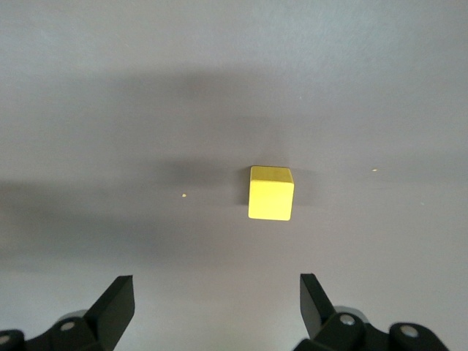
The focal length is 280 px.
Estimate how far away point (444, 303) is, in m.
0.418
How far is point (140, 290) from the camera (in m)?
0.460
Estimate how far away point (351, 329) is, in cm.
9.9
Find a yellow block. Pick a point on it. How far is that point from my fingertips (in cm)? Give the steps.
Where the fingertips would meet: at (217, 279), depth ≈ 16.4 cm
Yellow block: at (272, 183), depth ≈ 31.9 cm
Ahead = object depth − fingertip depth = 31.9 − 16.4 = 15.5 cm
Right of the fingertips ≈ 5.2 cm
Down from the fingertips ≈ -5.2 cm
Total distance = √(ahead² + right² + down²) = √(15.5² + 5.2² + (-5.2)²) = 17.2 cm
